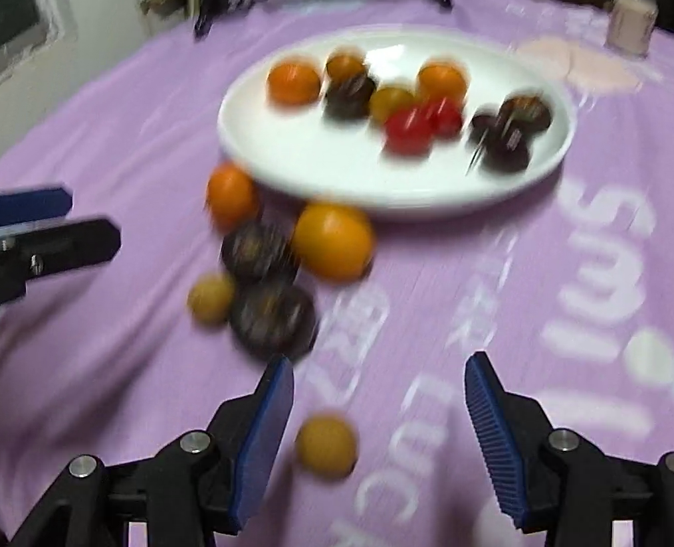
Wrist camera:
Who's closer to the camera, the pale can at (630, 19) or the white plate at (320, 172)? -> the white plate
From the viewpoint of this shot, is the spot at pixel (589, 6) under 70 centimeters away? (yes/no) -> no
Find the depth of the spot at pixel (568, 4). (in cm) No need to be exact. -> 86 centimeters
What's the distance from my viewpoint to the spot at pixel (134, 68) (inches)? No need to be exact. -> 18 inches
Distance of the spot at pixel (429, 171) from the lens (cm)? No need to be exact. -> 25 centimeters
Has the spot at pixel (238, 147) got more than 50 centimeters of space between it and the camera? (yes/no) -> no
